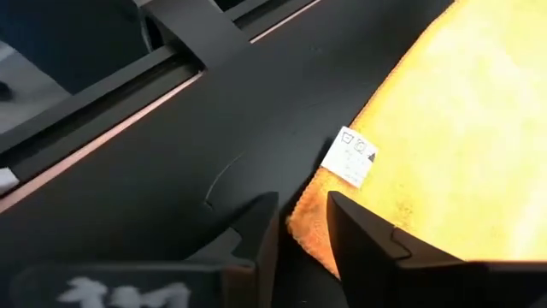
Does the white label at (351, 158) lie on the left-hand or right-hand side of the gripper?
Right

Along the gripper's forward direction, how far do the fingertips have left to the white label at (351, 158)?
Roughly 1.8 cm

